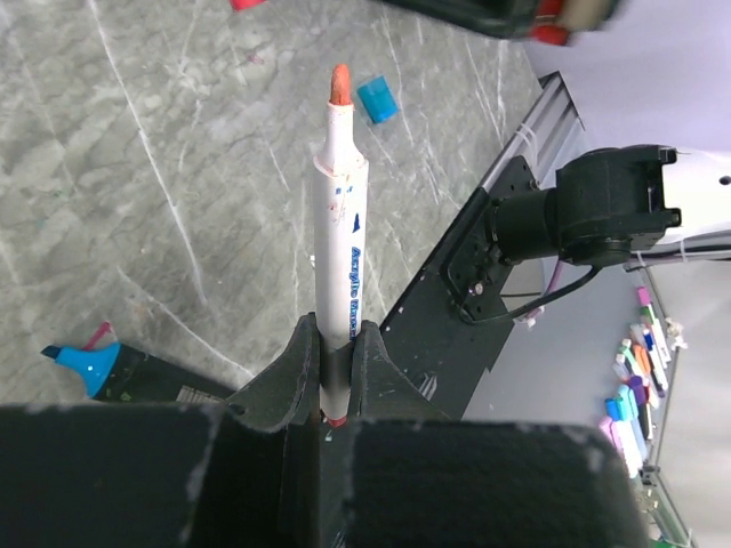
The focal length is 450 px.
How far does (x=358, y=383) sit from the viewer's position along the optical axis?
9.2 cm

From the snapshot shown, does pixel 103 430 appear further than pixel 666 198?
No

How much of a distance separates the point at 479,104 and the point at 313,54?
8.26 inches

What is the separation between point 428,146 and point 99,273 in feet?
0.93

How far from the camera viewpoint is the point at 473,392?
0.40m

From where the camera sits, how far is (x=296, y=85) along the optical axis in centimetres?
30.9

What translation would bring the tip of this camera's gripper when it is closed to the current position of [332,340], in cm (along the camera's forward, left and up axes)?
(-3.0, 0.2, 0.1)

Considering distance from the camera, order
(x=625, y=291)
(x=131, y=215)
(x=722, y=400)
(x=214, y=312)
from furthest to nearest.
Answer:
(x=722, y=400) → (x=625, y=291) → (x=214, y=312) → (x=131, y=215)

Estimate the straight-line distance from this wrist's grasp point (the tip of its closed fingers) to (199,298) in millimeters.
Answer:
133

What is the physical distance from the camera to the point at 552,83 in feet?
1.91

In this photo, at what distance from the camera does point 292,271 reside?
0.29m

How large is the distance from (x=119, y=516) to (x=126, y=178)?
0.780 feet

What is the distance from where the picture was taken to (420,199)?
384 millimetres

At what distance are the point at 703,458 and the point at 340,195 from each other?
1.29 m

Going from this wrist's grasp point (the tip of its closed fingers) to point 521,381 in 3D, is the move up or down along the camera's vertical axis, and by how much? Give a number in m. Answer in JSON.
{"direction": "down", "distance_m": 0.089}

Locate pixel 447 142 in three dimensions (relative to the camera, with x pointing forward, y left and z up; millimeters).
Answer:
(417, -78, 126)

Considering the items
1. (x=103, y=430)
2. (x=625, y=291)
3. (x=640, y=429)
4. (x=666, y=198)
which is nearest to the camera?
(x=103, y=430)

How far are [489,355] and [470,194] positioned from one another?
155mm

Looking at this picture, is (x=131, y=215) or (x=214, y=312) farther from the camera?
(x=214, y=312)

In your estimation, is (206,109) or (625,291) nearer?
(206,109)

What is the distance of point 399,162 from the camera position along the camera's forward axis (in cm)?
37.1

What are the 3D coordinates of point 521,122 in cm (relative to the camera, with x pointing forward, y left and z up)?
(51.8, -18.3, 18.0)

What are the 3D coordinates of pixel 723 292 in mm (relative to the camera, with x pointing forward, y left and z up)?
(769, -626, -28)

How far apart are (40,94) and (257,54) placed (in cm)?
13.1

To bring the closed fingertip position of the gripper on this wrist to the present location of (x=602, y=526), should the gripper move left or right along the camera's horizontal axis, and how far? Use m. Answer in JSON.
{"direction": "right", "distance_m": 0.022}

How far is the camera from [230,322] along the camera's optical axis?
261 millimetres

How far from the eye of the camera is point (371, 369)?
99mm
